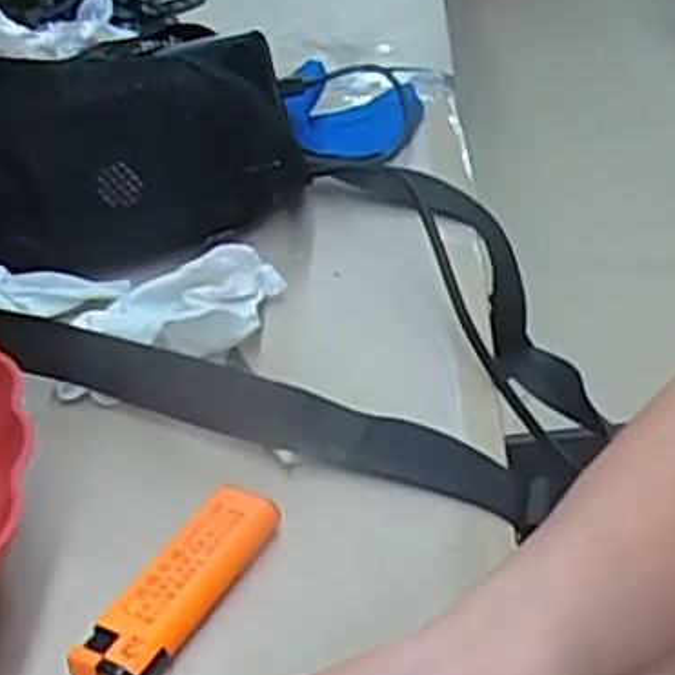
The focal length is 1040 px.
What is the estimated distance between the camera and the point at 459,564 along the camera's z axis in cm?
33.5

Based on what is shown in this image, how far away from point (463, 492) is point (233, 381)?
0.304 ft

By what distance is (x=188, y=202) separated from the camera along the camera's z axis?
0.49m

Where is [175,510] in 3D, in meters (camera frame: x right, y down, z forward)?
(-0.057, 0.061, 0.364)

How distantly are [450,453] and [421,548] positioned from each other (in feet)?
0.14

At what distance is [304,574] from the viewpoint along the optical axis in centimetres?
33.2

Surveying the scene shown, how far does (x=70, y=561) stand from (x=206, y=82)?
0.779 ft

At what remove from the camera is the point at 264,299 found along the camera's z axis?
1.474 ft

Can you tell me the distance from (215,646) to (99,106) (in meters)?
0.27

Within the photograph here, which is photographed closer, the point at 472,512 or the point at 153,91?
the point at 472,512

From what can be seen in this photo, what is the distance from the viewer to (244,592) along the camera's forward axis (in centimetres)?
32.1

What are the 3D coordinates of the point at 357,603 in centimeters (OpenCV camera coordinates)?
(0.6, 8.2, 32.3)

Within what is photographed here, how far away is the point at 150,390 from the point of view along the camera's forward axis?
0.39 m

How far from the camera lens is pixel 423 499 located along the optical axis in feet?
1.18

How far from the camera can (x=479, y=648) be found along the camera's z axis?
224 millimetres

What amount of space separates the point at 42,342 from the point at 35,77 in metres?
0.14

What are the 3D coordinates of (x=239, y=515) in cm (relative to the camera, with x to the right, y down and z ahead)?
(-3.2, 5.8, 33.6)

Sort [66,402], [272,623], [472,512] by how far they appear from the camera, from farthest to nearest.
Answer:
[66,402], [472,512], [272,623]

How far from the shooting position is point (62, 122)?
46.5cm

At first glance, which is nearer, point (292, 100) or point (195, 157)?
point (195, 157)

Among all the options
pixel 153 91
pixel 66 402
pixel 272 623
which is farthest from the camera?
pixel 153 91

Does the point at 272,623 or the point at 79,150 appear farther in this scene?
the point at 79,150

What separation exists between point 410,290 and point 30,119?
0.19 m
